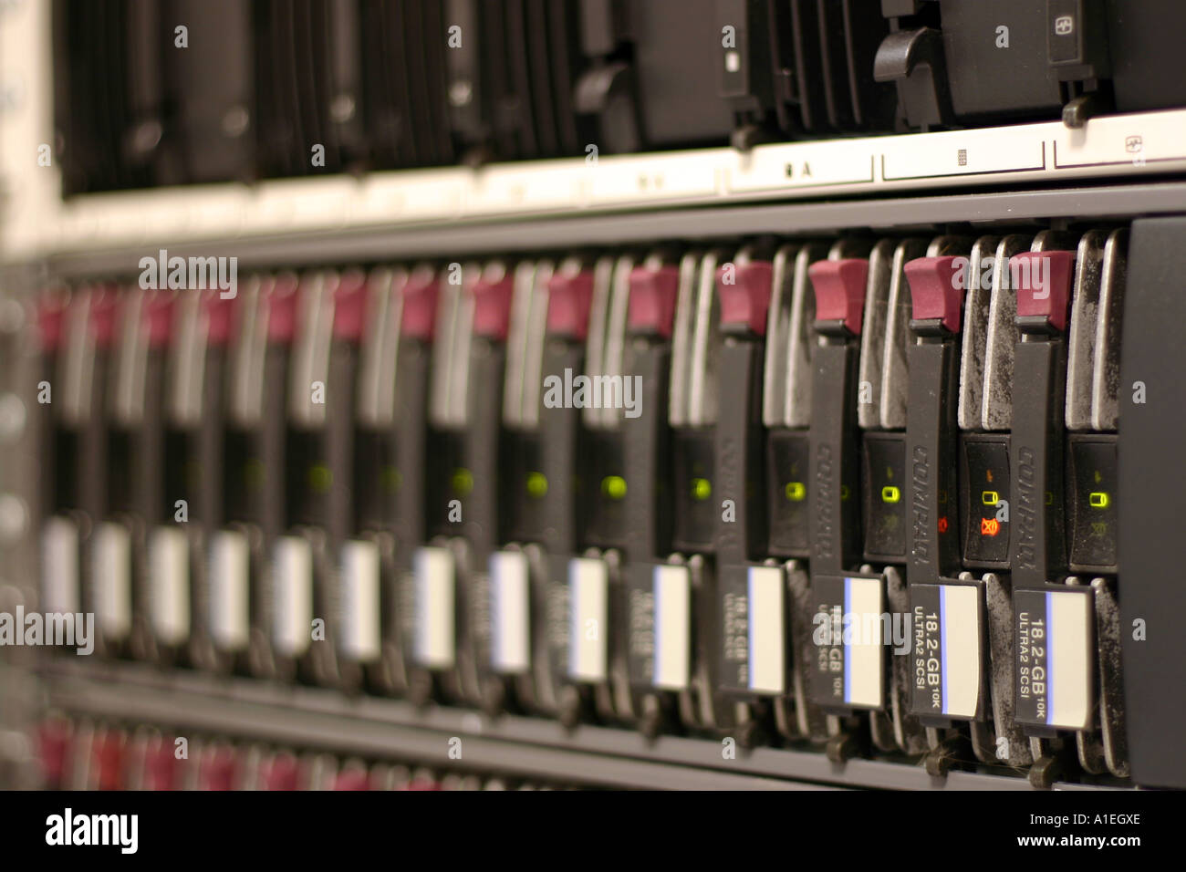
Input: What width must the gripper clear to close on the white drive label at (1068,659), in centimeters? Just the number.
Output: 1.0
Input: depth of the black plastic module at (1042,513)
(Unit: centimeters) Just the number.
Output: 42.9
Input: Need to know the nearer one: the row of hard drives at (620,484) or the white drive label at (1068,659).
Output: white drive label
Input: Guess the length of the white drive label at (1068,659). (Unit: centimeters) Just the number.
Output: 3.0
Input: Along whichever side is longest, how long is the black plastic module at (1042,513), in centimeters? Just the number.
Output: 11.8
